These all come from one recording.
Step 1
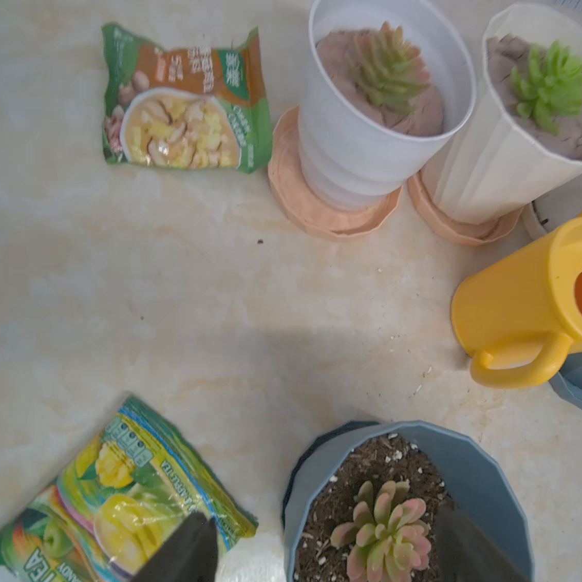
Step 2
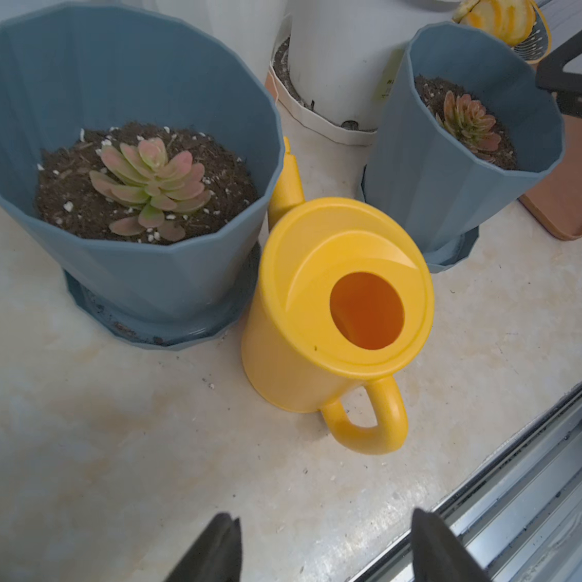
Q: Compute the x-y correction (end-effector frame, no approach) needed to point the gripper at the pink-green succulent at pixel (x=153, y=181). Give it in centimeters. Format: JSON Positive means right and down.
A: {"right_cm": -8.8, "down_cm": -6.9}
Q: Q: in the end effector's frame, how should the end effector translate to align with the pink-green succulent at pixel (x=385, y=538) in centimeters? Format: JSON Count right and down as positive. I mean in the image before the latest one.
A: {"right_cm": 4.2, "down_cm": 11.7}
